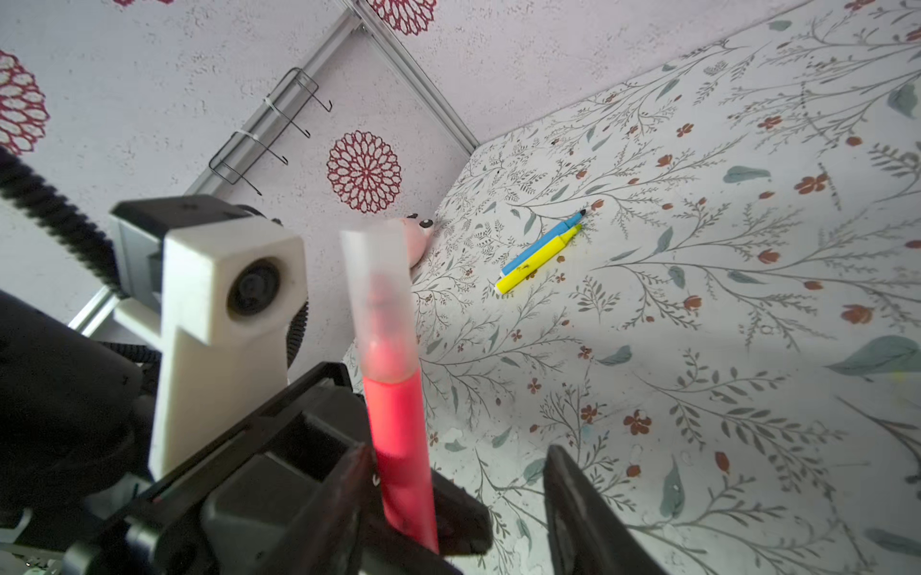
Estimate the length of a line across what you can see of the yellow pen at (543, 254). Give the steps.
True size ≈ 11.9 cm
Endpoints: (497, 291), (581, 225)
Apparent size = √((581 − 497)² + (291 − 225)²) = 107 px
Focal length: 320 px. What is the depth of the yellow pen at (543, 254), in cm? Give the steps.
Distance from the camera = focal length × true size ÷ apparent size = 320 × 11.9 ÷ 107 = 35.6 cm
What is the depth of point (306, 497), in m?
0.100
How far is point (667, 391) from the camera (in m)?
0.221
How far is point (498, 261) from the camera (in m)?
0.456
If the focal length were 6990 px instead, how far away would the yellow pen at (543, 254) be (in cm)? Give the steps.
Distance from the camera = focal length × true size ÷ apparent size = 6990 × 11.9 ÷ 107 = 777.4 cm
